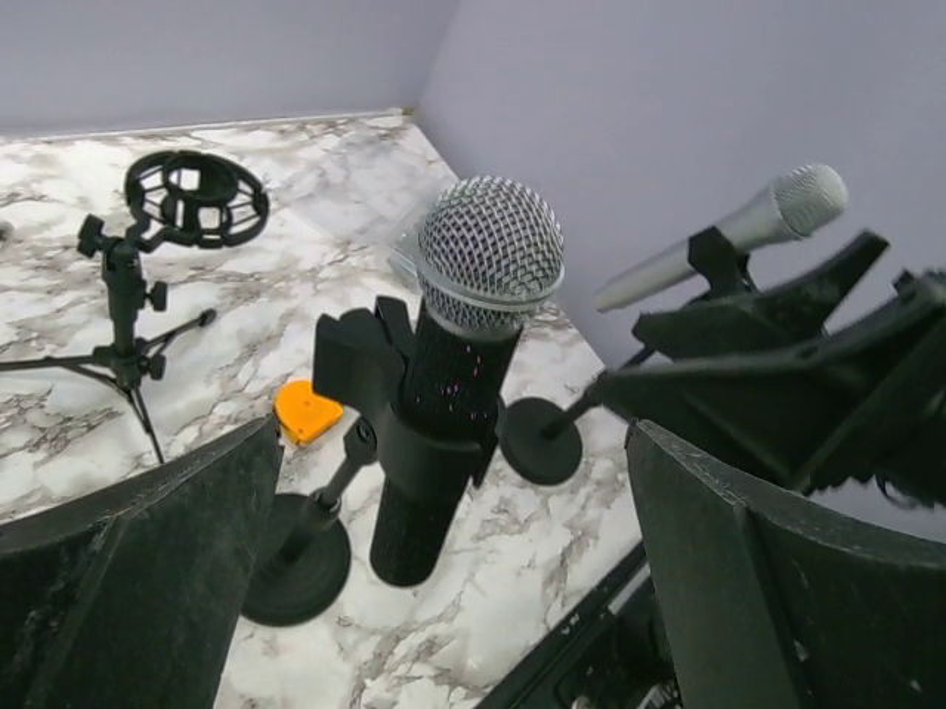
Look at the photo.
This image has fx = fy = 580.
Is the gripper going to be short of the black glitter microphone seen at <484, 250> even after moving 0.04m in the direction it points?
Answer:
Yes
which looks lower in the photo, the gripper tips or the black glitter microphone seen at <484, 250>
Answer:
The gripper tips
